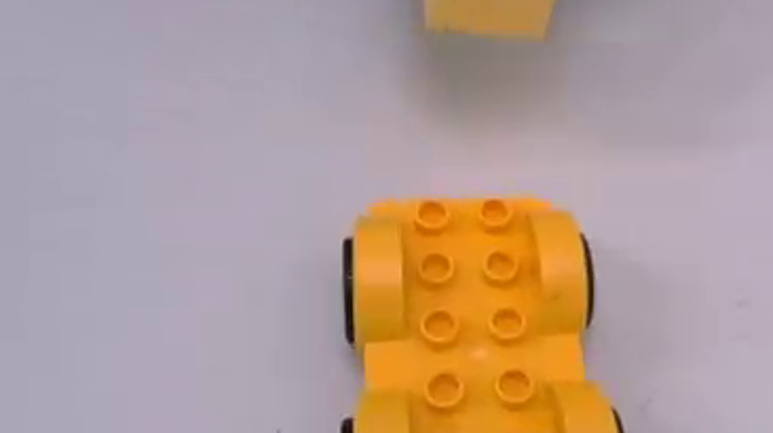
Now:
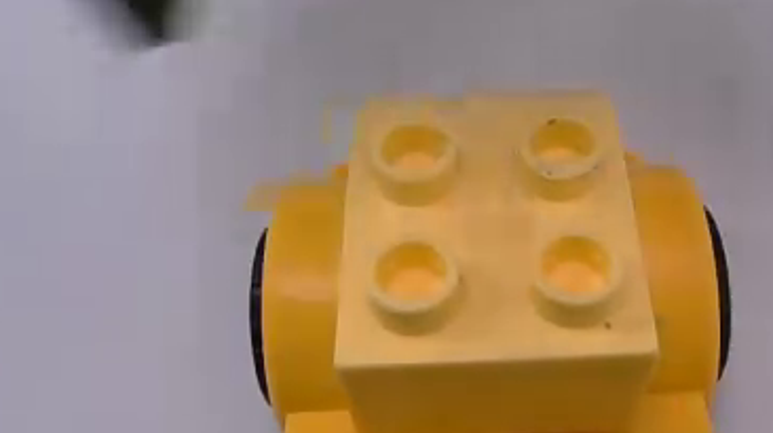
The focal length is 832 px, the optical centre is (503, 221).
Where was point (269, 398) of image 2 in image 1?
[354, 335]
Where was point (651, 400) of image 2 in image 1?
[555, 332]
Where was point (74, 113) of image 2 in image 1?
[170, 153]
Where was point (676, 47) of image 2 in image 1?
[567, 110]
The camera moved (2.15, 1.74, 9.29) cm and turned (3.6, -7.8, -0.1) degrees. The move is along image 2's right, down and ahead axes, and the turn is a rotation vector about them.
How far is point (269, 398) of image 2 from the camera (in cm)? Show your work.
Match in image 1: (354, 335)
Lens distortion: small
With the camera's turn undone = (354, 335) rotated by (-3.6, 7.8, 0.1) degrees = (468, 387)
Disparity in x = 468 - 269 = 199 px
Pixels from centre = 468 - 503 = -35 px
Depth = (focal length × move right - pixels from centre × move ahead) / disparity = (832 × 2.15 - (-35) × 9.29) / 199 = (1788.8 - (-325.15)) / 199 = 2113.95 / 199 = 10.6 cm
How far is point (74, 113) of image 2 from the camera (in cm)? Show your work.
Match in image 1: (170, 153)
Lens distortion: small
With the camera's turn undone = (170, 153) rotated by (-3.6, 7.8, 0.1) degrees = (296, 207)
Disparity in x = 296 - 74 = 222 px
Pixels from centre = 296 - 503 = -207 px
Depth = (focal length × move right - pixels from centre × move ahead) / disparity = (832 × 2.15 - (-207) × 9.29) / 222 = (1788.8 - (-1923.03)) / 222 = 3711.83 / 222 = 16.7 cm
